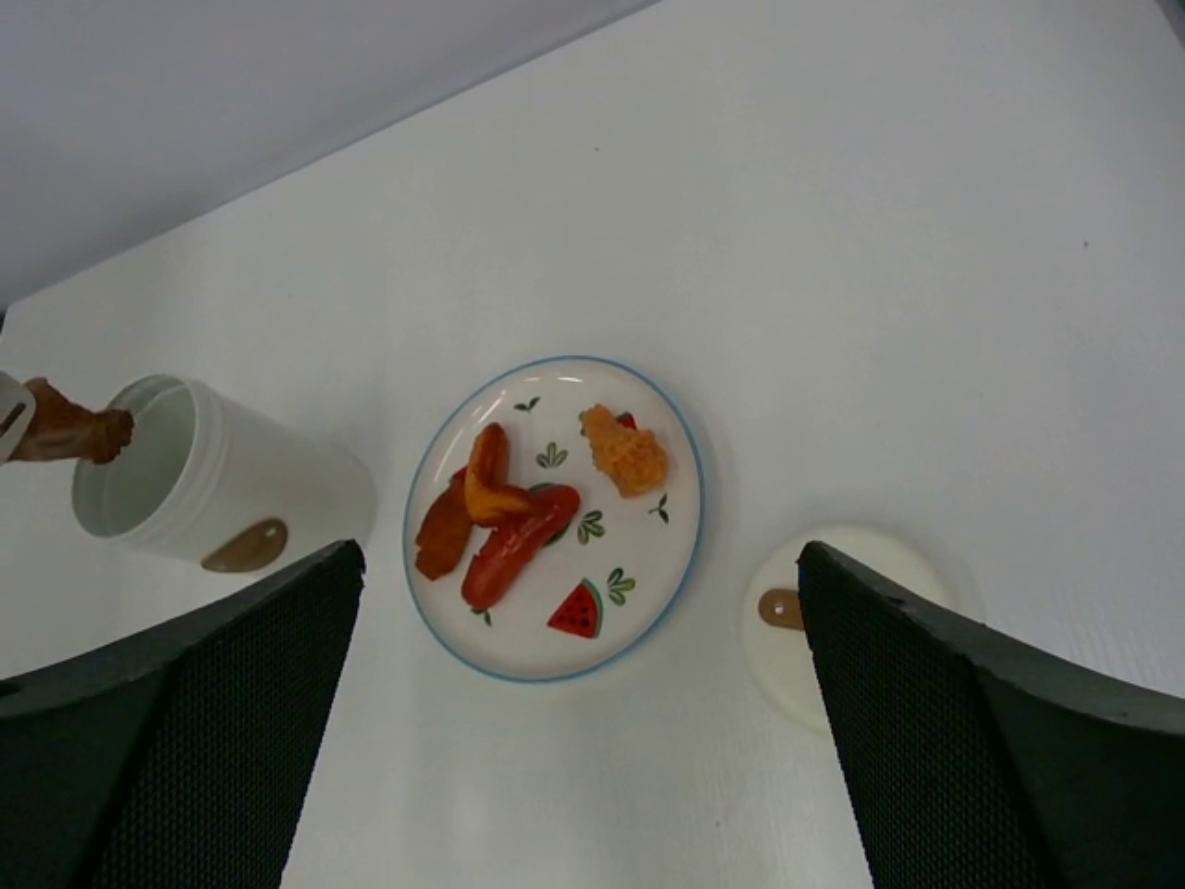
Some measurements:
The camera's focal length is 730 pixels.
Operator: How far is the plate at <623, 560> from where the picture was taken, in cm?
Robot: 42.6 cm
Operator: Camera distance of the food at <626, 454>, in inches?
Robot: 16.5 in
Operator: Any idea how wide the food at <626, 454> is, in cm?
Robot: 4.0 cm
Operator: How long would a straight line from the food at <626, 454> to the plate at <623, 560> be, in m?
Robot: 0.062 m
